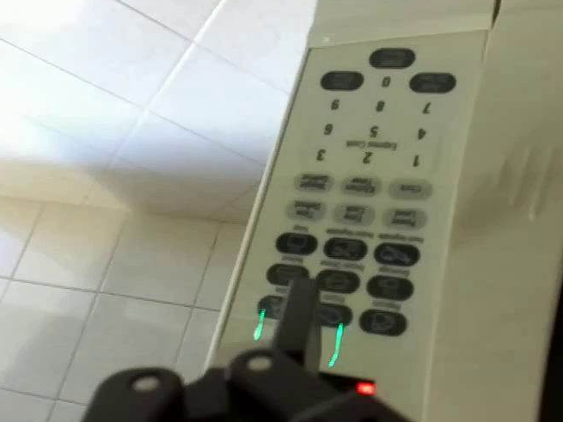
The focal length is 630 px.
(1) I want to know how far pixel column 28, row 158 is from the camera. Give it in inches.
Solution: 25.0 in.
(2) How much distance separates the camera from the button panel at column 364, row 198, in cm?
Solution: 22.0 cm.
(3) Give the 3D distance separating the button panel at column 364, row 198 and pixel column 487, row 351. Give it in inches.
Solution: 3.0 in.
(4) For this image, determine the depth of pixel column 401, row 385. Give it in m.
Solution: 0.186 m.
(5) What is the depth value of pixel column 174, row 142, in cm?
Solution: 51.7 cm.
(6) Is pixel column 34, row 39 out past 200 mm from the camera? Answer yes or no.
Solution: Yes.
